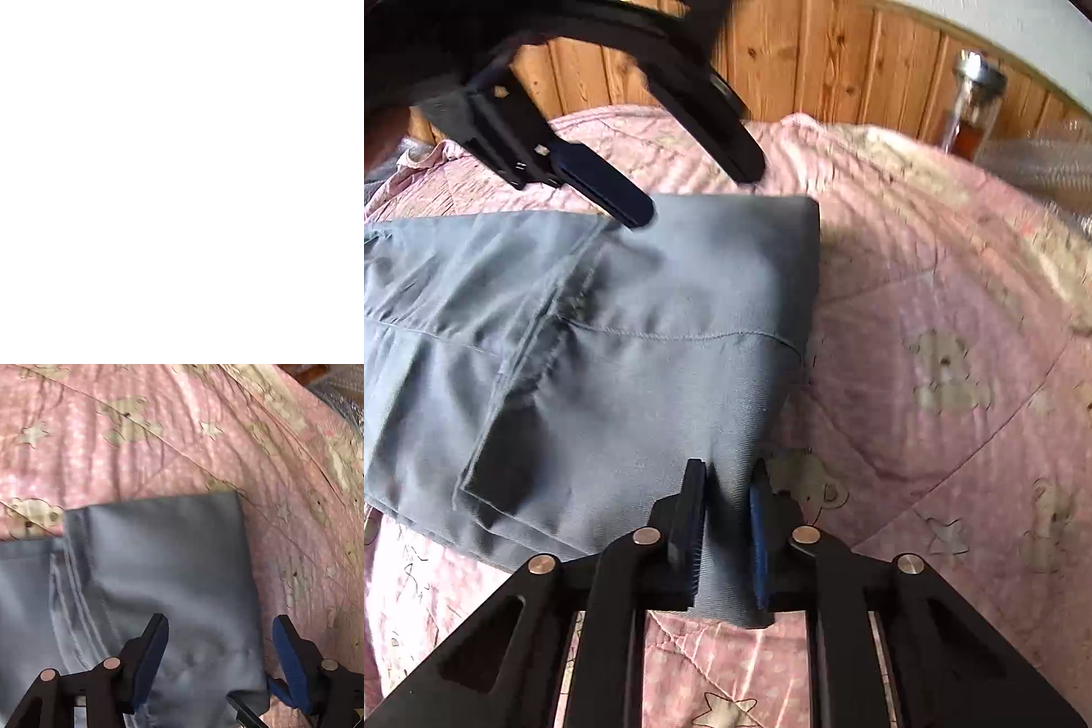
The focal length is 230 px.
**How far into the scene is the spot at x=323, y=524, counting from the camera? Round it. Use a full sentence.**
The z-distance from the camera to the spot at x=323, y=524 is 23 cm.

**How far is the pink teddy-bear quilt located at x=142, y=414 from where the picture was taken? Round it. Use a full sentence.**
Along the camera's viewing axis, the pink teddy-bear quilt located at x=142, y=414 is 16 cm out.

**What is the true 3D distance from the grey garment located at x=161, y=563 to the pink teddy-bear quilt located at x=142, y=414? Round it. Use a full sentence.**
Measured point to point, the grey garment located at x=161, y=563 and the pink teddy-bear quilt located at x=142, y=414 are 12 cm apart.

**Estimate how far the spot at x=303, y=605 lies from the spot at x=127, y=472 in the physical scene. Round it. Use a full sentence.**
Between the spot at x=127, y=472 and the spot at x=303, y=605, the distance is 20 cm.

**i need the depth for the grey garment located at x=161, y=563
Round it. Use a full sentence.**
The depth at the grey garment located at x=161, y=563 is 15 cm.

